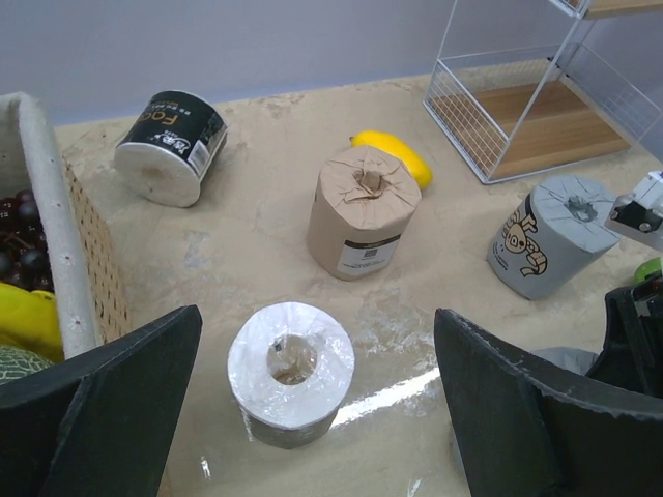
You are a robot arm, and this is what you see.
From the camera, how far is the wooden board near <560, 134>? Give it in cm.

Estimated at 66.5 centimeters.

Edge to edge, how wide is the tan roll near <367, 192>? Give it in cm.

About 9.6 centimeters, judging by the image.

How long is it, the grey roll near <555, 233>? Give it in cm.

Somewhere around 15.3 centimeters.

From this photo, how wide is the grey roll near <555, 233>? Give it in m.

0.095 meters or so.

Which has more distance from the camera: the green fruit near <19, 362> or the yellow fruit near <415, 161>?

The yellow fruit is more distant.

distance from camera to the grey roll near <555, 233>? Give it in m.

It's 0.410 meters away.

